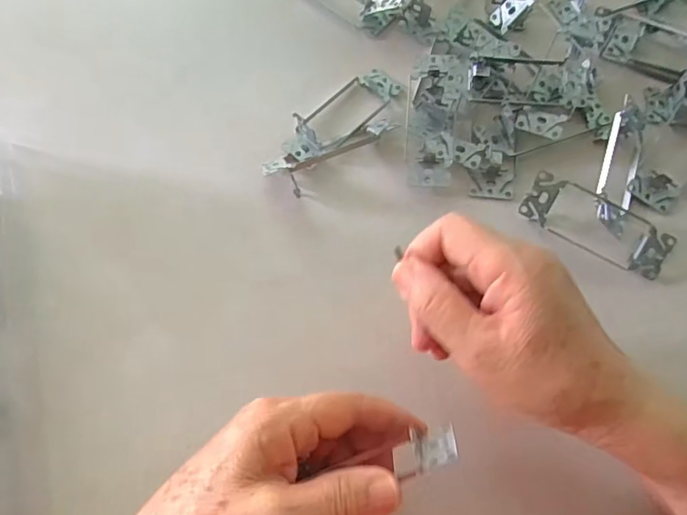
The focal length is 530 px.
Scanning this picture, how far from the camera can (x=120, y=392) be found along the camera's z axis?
13.68 inches

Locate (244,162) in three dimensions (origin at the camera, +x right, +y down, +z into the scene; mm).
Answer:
(-76, -72, 407)

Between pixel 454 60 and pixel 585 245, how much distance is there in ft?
0.552

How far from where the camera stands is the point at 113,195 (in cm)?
39.7

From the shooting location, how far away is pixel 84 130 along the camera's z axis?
413mm

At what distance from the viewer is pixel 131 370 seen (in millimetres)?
353

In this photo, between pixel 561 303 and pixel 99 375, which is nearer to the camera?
pixel 561 303

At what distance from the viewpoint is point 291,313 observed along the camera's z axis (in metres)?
0.366

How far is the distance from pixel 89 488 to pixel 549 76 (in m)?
0.434

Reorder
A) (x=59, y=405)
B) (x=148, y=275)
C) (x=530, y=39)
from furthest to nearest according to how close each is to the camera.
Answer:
1. (x=530, y=39)
2. (x=148, y=275)
3. (x=59, y=405)

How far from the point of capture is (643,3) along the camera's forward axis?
444mm

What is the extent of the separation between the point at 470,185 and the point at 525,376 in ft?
0.592

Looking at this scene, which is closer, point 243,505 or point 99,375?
point 243,505

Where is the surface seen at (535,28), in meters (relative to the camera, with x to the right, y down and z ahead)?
(0.157, -0.188, 0.436)

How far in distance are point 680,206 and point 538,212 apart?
11.6 cm

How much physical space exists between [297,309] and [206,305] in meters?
0.064

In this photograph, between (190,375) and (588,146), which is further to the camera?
(588,146)

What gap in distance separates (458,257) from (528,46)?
0.254m

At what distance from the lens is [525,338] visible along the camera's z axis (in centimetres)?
25.2

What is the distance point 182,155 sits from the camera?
0.408m

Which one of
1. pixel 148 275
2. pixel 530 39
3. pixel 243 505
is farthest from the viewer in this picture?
pixel 530 39

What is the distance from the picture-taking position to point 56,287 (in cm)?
37.2

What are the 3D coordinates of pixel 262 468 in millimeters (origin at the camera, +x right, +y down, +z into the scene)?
(-38, 99, 249)
